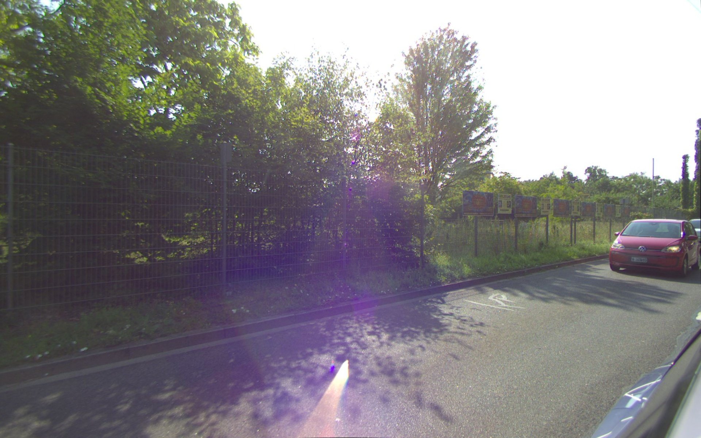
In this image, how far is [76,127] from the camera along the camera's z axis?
16.9 ft

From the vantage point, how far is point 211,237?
350 inches

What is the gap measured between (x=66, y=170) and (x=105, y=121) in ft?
3.19

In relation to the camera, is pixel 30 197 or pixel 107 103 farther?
pixel 30 197

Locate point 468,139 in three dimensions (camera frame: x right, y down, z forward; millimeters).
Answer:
(6194, -3642, 18229)

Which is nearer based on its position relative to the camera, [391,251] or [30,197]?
[30,197]

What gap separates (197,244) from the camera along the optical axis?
404 inches

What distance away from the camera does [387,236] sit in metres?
9.21

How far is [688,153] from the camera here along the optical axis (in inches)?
1472

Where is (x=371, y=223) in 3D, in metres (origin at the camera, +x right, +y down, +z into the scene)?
(0.61, 0.20, 8.70)

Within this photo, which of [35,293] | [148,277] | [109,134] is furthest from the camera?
[148,277]

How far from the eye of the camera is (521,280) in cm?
827

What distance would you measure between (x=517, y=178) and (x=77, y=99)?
172ft

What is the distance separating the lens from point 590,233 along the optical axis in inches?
748

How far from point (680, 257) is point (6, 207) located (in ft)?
44.5

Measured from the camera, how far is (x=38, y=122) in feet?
16.1

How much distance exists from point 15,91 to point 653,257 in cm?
1381

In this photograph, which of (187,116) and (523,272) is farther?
(523,272)

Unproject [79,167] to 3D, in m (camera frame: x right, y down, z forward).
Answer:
(-3.30, -0.57, 4.49)

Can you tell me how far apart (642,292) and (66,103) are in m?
10.3

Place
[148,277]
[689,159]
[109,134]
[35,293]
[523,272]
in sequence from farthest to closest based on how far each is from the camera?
1. [689,159]
2. [523,272]
3. [148,277]
4. [35,293]
5. [109,134]

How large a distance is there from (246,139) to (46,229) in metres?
3.51

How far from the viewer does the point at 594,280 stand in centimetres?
829
